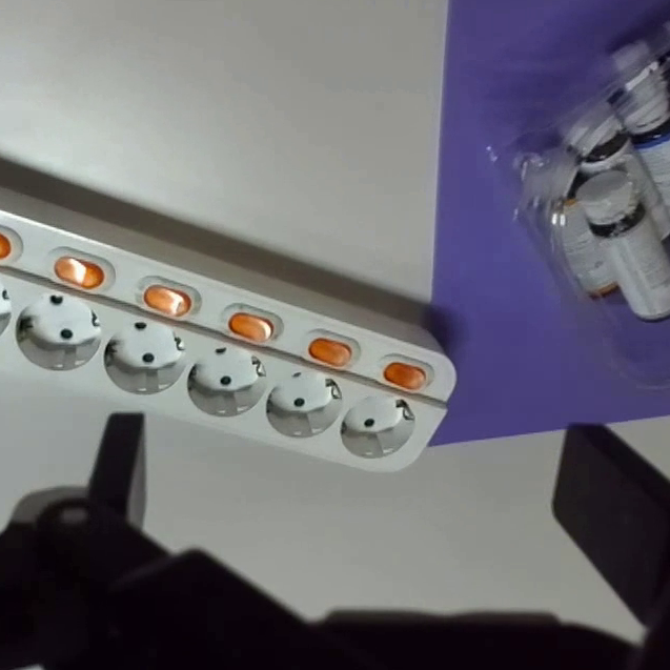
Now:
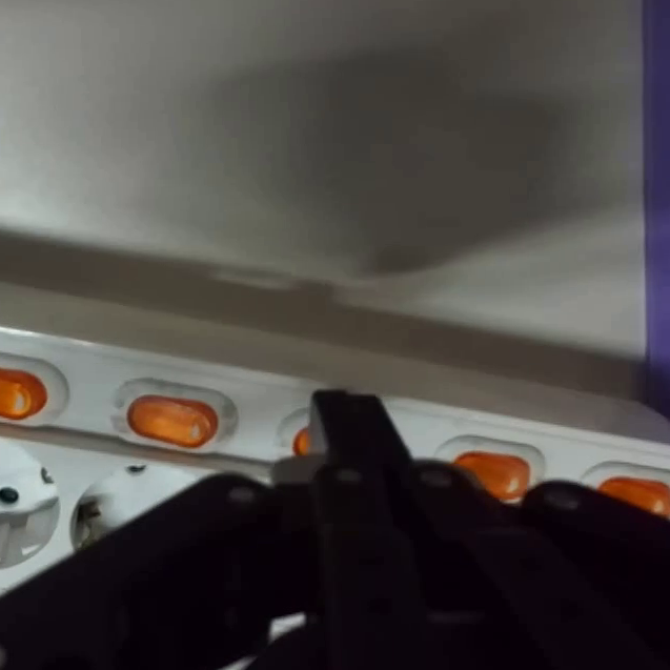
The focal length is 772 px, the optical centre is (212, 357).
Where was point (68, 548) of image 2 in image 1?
[102, 364]
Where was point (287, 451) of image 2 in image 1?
[225, 325]
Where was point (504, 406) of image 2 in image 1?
[343, 317]
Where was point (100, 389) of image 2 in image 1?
[131, 278]
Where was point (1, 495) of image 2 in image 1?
[62, 333]
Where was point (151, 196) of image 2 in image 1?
[169, 177]
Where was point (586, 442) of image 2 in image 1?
[383, 341]
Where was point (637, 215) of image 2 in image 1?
[432, 223]
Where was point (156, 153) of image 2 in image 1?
[175, 154]
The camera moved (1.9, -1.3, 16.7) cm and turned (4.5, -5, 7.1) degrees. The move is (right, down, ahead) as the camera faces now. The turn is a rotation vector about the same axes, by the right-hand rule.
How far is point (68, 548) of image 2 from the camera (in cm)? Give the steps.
Same point in image 1: (102, 364)
Lens distortion: small
Corrected for the turn = (102, 364) rotated by (-4.5, 5, -7.1) degrees = (175, 434)
Disparity in y = 434 - 548 = -114 px
Pixels from centre = 434 - 357 = 77 px
Depth = (focal length · move down - pixels from centre · move ahead) / disparity = (772 · (-1.3) - 77 · 16.7) / (-114) = (-1003.6 - 1285.9) / (-114) = -2289.5 / (-114) = 20.1 cm
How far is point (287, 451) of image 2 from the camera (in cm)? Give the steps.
Same point in image 1: (225, 325)
Lens distortion: small
Corrected for the turn = (225, 325) rotated by (-4.5, 5, -7.1) degrees = (292, 380)
Disparity in y = 380 - 451 = -71 px
Pixels from centre = 380 - 357 = 23 px
Depth = (focal length · move down - pixels from centre · move ahead) / disparity = (772 · (-1.3) - 23 · 16.7) / (-71) = (-1003.6 - 384.1) / (-71) = -1387.7 / (-71) = 19.5 cm
